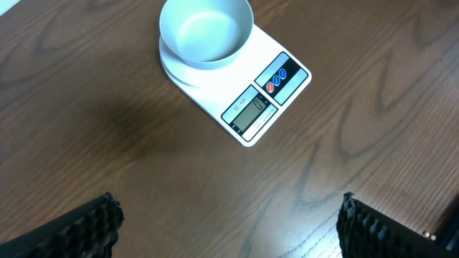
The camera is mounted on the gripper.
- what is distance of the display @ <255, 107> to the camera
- Approximately 34.0 centimeters.
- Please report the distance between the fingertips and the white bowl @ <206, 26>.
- Looks like 31.2 centimeters.
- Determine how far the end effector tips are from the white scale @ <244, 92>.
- About 26.0 centimeters.
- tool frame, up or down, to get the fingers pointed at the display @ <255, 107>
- In the end effector's frame, the vertical direction toward the display @ <255, 107> is down.
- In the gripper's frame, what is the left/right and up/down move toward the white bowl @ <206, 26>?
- In gripper coordinates, pointing the fingers straight at the white bowl @ <206, 26> calls for a shift of 3.7 centimeters to the left and 5.8 centimeters up.
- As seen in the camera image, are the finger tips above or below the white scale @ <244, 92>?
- The finger tips appear below the white scale @ <244, 92> in the camera image.
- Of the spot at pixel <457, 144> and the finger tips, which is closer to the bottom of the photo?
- The finger tips are nearer the bottom of the photo than the spot at pixel <457, 144>.
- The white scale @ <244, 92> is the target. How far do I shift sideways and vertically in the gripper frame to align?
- Move 2.0 centimeters to the right and 3.0 centimeters down.
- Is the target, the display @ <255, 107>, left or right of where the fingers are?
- For the display @ <255, 107>, it's right.
